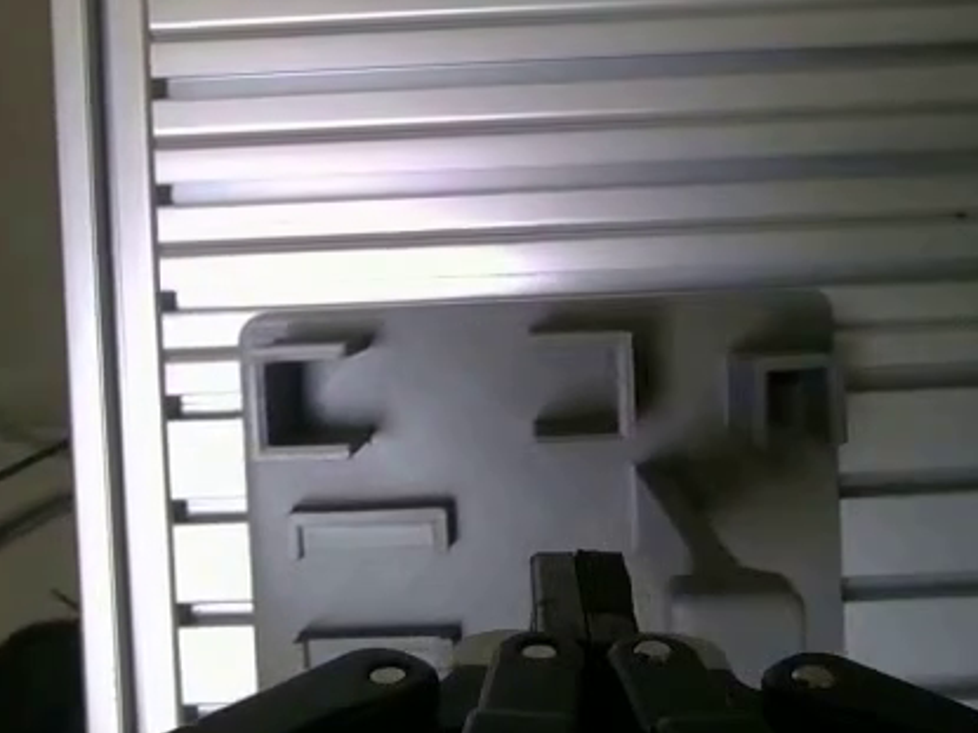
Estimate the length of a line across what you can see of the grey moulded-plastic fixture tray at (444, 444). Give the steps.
Physical size ≈ 21.5 cm
Opposite edges: (249, 498), (836, 483)
Size in pixels = sqrt((836 - 249)^2 + (498 - 483)^2) = 587 px
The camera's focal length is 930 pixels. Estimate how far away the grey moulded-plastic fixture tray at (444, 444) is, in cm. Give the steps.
Depth = focal length * physical size / size in pixels = 930 * 21.5 / 587 = 34.1 cm
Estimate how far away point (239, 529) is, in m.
0.349
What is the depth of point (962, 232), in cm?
34.1
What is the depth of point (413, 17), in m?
0.344
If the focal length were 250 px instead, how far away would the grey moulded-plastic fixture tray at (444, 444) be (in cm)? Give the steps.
Depth = focal length * physical size / size in pixels = 250 * 21.5 / 587 = 9.2 cm
